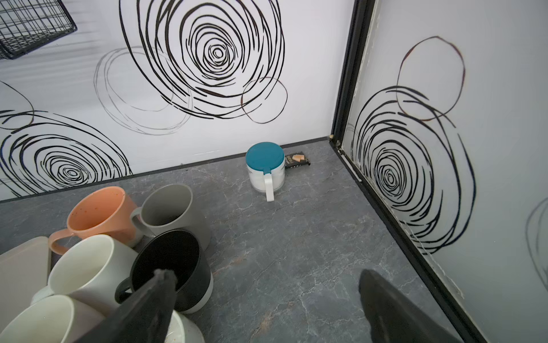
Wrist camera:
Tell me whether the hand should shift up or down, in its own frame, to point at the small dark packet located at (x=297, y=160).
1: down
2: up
1
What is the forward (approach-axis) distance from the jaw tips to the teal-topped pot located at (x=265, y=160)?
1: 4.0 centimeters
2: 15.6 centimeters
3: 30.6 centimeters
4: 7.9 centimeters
3
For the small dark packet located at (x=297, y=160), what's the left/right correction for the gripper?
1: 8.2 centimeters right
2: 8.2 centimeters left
1
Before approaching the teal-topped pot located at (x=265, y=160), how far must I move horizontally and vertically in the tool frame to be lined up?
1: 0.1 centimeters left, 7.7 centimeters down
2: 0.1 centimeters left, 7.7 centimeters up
1
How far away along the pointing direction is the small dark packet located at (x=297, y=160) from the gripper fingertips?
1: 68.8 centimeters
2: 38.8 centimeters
2
